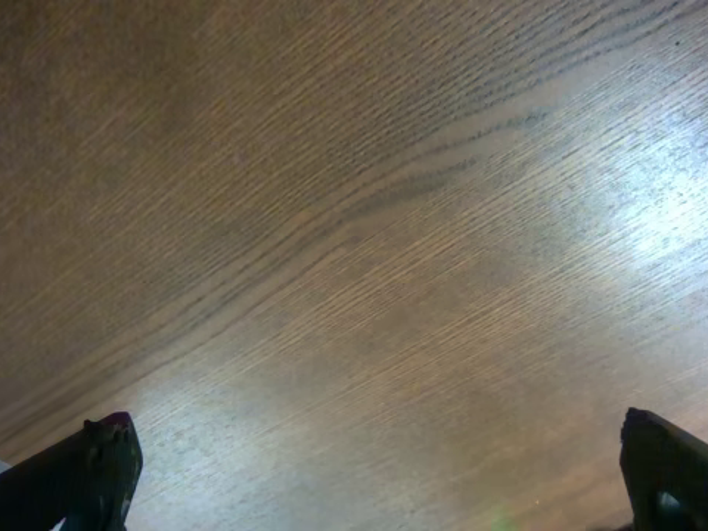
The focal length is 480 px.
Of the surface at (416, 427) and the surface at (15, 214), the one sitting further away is the surface at (416, 427).
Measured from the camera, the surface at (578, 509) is 33 centimeters away.
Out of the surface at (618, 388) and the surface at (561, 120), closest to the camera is the surface at (561, 120).
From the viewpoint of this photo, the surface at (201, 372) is 26 centimeters away.
